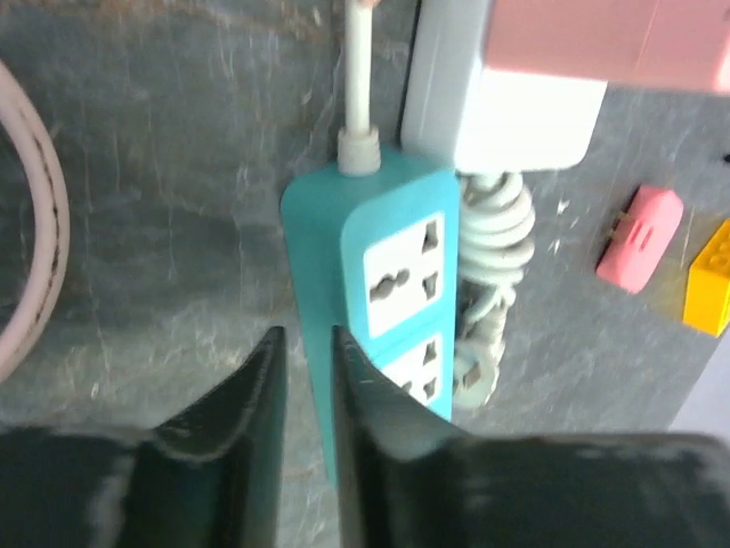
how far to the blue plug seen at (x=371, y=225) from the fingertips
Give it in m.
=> Estimated at 0.039 meters.
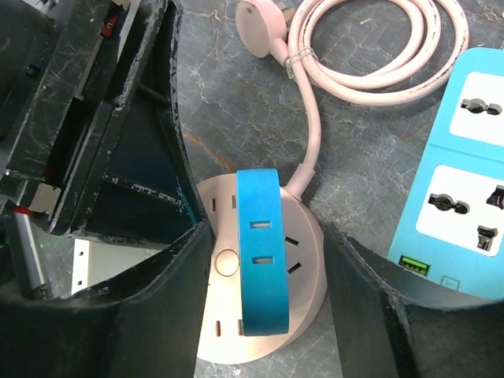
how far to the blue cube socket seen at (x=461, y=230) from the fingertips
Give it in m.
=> Estimated at 0.085 meters.
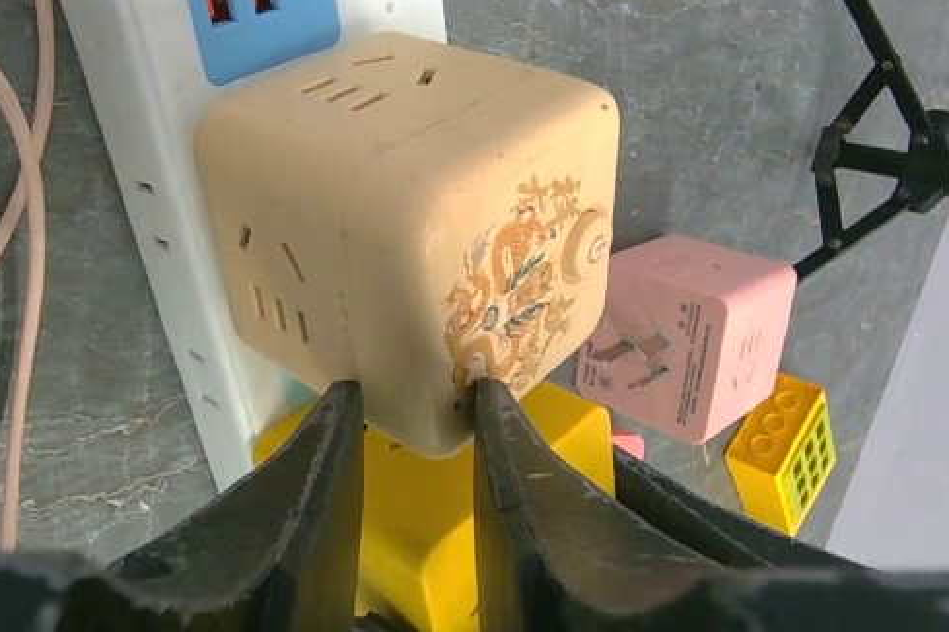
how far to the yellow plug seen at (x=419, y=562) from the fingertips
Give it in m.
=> Estimated at 0.031 meters.
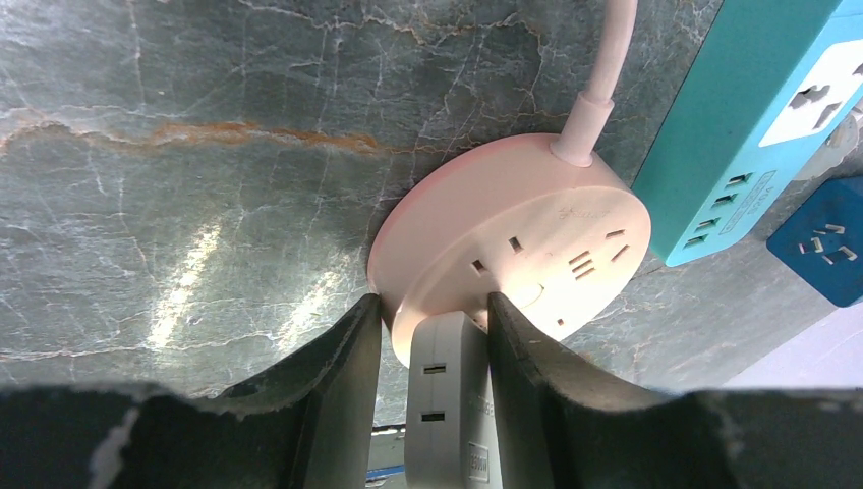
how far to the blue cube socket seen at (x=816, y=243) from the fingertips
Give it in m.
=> Estimated at 0.273 meters.
